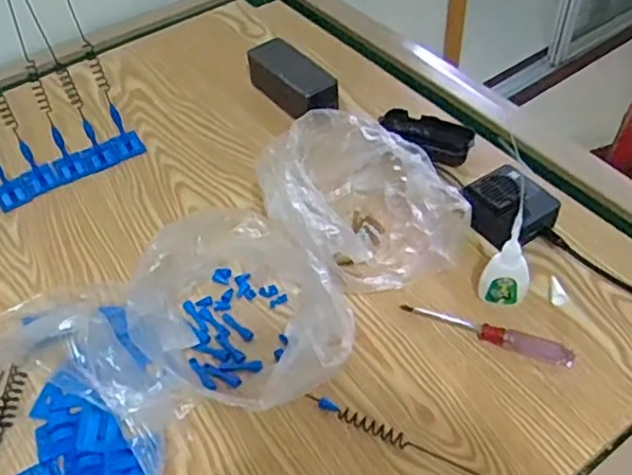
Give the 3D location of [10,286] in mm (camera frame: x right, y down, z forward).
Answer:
(-306, 49, 644)

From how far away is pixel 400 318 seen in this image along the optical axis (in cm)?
59.5

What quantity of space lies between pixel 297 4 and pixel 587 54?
1.46m

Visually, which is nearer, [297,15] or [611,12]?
[297,15]

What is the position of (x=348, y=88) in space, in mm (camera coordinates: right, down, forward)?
(42, -195, 843)

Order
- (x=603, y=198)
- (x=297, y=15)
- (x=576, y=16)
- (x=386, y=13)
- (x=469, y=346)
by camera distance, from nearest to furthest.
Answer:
(x=469, y=346)
(x=603, y=198)
(x=297, y=15)
(x=386, y=13)
(x=576, y=16)

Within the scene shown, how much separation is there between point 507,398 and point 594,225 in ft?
0.76

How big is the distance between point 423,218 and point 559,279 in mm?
143

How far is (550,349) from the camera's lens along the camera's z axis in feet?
1.80

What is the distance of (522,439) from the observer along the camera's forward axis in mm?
514

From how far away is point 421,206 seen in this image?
23.54 inches

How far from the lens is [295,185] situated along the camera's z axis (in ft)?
1.95

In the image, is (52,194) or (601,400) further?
(52,194)

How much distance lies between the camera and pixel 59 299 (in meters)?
0.61

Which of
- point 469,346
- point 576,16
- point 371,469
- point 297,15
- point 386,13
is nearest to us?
point 371,469

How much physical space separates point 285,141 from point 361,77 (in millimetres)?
275

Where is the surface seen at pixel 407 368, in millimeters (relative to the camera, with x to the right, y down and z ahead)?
(80, 114, 560)

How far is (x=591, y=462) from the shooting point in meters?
0.51

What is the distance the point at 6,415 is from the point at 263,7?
69.4 centimetres

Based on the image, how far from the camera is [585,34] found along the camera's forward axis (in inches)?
79.93

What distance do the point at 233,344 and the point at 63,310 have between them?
16.7 cm

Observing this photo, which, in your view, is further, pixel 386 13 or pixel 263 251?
pixel 386 13

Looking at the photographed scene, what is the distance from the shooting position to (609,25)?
6.764 ft
